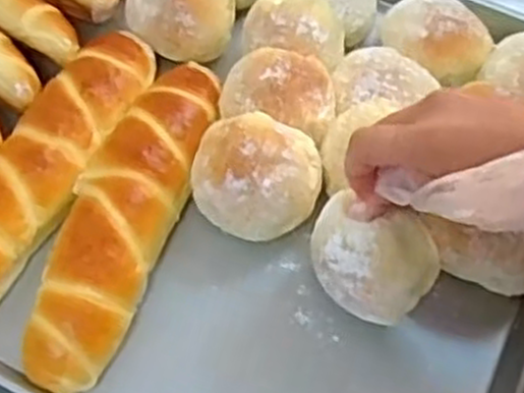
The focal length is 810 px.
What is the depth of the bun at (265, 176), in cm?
49.7
